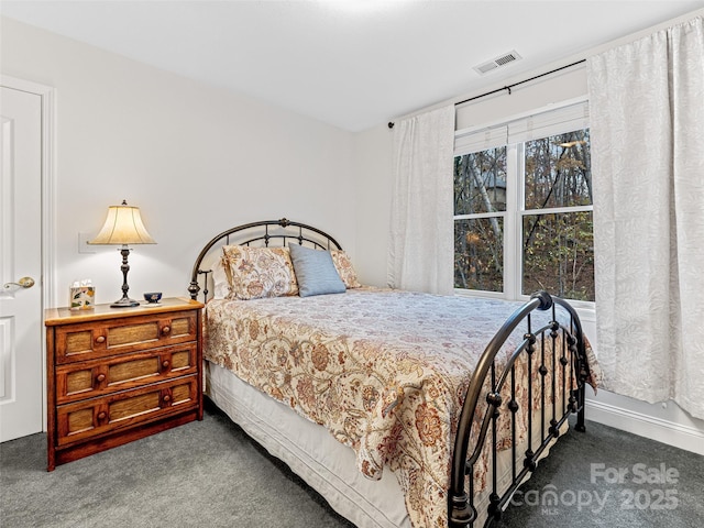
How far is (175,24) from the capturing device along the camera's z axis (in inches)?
84.7

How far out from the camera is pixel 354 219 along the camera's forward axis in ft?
13.3

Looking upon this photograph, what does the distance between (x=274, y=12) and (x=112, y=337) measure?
2.07 m

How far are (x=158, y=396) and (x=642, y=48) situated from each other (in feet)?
11.8

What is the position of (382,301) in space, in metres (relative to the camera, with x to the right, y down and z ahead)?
(0.22, 0.27, 2.53)

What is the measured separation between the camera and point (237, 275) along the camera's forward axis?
103 inches

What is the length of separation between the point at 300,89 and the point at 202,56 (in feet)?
2.61

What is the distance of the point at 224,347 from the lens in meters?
2.36

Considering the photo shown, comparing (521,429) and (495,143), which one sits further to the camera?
(495,143)

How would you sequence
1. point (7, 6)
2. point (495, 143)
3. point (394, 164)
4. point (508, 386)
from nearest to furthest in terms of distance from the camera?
1. point (508, 386)
2. point (7, 6)
3. point (495, 143)
4. point (394, 164)

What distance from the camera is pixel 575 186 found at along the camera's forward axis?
8.65 ft

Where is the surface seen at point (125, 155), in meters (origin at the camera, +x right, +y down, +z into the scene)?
(-1.59, -0.76, 2.49)

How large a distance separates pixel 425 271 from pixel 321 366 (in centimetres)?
194

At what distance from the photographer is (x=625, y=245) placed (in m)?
2.18

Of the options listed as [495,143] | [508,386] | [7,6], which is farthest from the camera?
[495,143]

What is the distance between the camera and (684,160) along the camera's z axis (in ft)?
6.47

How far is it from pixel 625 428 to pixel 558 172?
183 centimetres

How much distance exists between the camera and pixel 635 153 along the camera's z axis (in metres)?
2.14

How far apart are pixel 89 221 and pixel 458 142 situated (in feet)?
9.59

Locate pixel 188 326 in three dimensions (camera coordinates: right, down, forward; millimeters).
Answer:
(-1070, 407, 2316)

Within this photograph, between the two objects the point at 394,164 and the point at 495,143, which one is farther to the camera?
the point at 394,164

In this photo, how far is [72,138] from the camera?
2.28 meters
